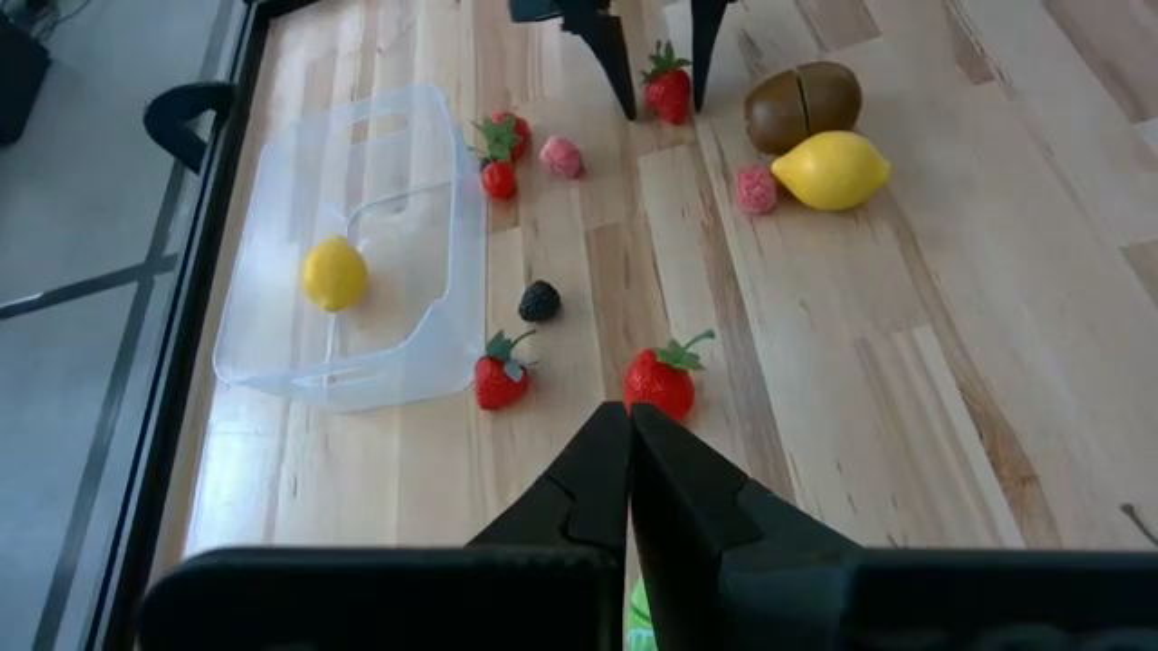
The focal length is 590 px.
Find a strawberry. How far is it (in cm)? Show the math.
Position in the image: (657, 382)
Edges: (635, 358), (688, 375)
Size in the image = √((688 - 635)² + (375 - 358)²) = 56 px
Physical size ≈ 2.9 cm
Distance = focal length · physical size / size in the image = 590 · 2.9 / 56 = 30.6 cm
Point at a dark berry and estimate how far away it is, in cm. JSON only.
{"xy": [540, 304], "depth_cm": 35.0}
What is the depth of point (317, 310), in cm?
42.1
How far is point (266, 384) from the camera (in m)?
0.397
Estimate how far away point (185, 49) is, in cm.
246.5
